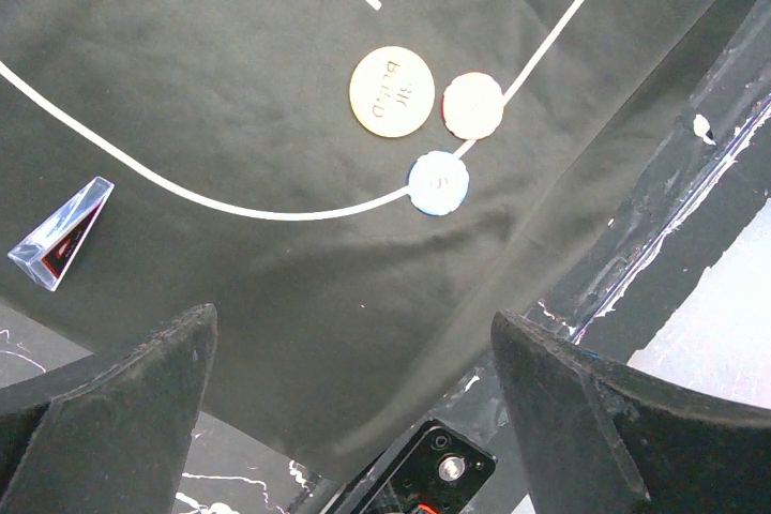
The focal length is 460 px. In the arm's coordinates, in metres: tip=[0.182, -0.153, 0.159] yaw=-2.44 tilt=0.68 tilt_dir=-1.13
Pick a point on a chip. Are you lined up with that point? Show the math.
Chip: pixel (472, 95)
Where the gripper would land if it went straight down: (308, 239)
Offset right in the picture ≈ 0.101 m
Offset up in the picture ≈ 0.087 m
Picture right, in the arm's axes = (cos(yaw), sin(yaw)) = (cos(-2.44), sin(-2.44)) = (-0.764, -0.645)
Picture up, in the arm's axes = (-sin(yaw), cos(yaw)) = (0.645, -0.764)
Move = offset right × picture right + offset up × picture up = 0.101 × (-0.764, -0.645) + 0.087 × (0.645, -0.764) = (-0.021, -0.132) m
Goal = tip + move = (0.182, -0.153) + (-0.021, -0.132) = (0.161, -0.285) m
Distance to move = √((-0.021)² + (-0.132)²) = 0.134 m
Lined up (within 0.02 m)? 0.134 ≥ 0.02, so no
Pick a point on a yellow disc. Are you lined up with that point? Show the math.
Yellow disc: pixel (391, 90)
Where the gripper would land if it went straight down: (308, 239)
Offset right in the picture ≈ 0.049 m
Offset up in the picture ≈ 0.088 m
Picture right, in the arm's axes = (cos(yaw), sin(yaw)) = (cos(-2.44), sin(-2.44)) = (-0.764, -0.645)
Picture up, in the arm's axes = (-sin(yaw), cos(yaw)) = (0.645, -0.764)
Move = offset right × picture right + offset up × picture up = 0.049 × (-0.764, -0.645) + 0.088 × (0.645, -0.764) = (0.019, -0.099) m
Goal = tip + move = (0.182, -0.153) + (0.019, -0.099) = (0.201, -0.252) m
Distance to move = √(0.019² + (-0.099)²) = 0.101 m
Lined up (within 0.02 m)? 0.101 ≥ 0.02, so no
